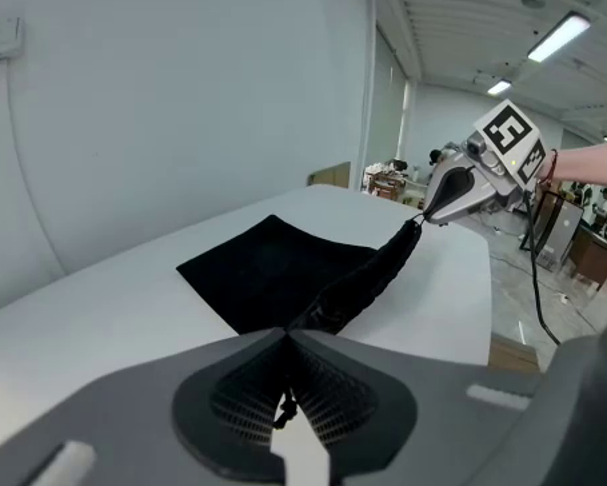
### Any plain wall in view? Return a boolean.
True

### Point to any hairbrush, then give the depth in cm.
Not found

